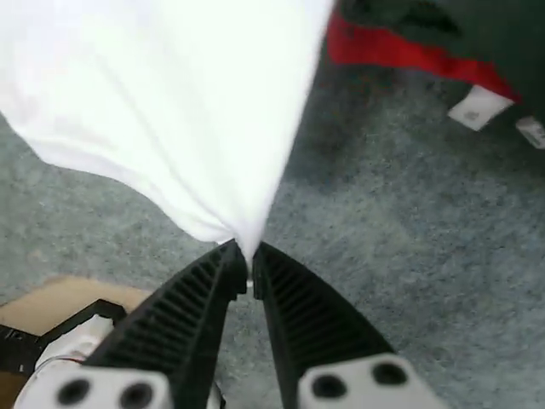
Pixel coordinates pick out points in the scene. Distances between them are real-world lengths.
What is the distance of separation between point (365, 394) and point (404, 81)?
10.1cm

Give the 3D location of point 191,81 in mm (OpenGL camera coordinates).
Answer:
(-26, 41, -133)

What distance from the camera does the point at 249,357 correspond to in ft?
0.711

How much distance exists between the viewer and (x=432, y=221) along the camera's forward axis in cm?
15.8

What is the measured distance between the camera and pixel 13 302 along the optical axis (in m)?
0.216

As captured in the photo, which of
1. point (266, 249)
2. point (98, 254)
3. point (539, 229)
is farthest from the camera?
point (98, 254)

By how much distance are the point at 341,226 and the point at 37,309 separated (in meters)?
0.176

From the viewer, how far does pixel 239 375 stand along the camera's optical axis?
0.744 feet

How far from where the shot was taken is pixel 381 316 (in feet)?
0.617

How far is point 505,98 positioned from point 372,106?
1.70 inches

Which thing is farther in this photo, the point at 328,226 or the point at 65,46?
the point at 328,226

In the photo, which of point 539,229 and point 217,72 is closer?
point 217,72

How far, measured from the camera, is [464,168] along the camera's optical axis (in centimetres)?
14.5

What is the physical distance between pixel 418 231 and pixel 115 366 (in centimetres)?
12.6

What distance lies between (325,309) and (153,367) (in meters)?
0.043

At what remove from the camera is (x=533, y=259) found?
16.2 centimetres

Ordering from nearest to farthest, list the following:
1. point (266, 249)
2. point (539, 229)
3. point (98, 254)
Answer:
point (266, 249) < point (539, 229) < point (98, 254)

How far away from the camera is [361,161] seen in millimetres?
149

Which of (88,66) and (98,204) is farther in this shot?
(98,204)

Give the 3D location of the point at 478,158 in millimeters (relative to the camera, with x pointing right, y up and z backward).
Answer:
(77, 15, -142)

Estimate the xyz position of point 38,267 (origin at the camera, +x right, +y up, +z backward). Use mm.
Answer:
(-117, -34, -198)

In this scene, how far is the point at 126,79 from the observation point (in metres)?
0.136

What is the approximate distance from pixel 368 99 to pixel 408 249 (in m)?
0.069
